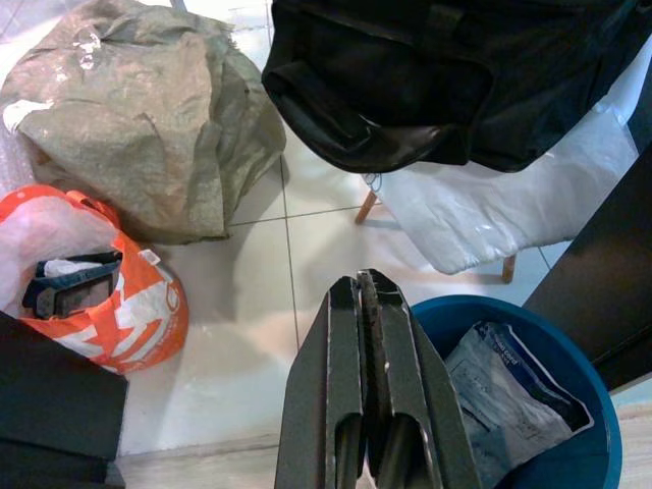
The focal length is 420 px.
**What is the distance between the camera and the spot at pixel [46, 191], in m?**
The camera is 0.719 m from the spot at pixel [46, 191].

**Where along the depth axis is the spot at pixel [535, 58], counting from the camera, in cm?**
Approximately 42.5 cm.

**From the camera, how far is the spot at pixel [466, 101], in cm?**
Its depth is about 47.6 cm.

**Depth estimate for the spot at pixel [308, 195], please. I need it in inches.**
42.4 in, roughly.

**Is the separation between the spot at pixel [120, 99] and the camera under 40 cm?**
no

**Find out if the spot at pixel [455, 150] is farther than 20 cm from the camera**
yes

